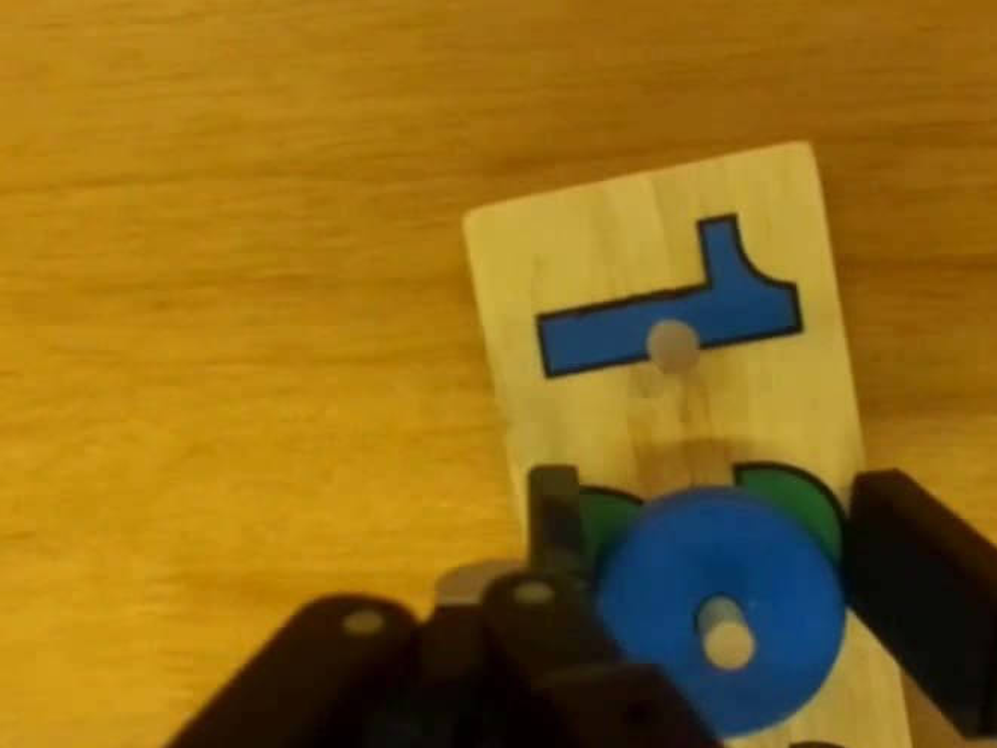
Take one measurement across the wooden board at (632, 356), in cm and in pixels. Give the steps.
True size ≈ 5.6 cm
Endpoints: (493, 382), (840, 319)
Size in the image = √((840 - 493)² + (382 - 319)²) = 353 px
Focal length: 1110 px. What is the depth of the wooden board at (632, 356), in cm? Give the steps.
Distance = focal length × true size / size in the image = 1110 × 5.6 / 353 = 17.6 cm
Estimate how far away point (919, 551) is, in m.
0.144
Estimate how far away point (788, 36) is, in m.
0.177
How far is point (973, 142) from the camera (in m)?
0.177
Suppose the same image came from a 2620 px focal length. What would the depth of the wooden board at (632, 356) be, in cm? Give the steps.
Distance = focal length × true size / size in the image = 2620 × 5.6 / 353 = 41.6 cm
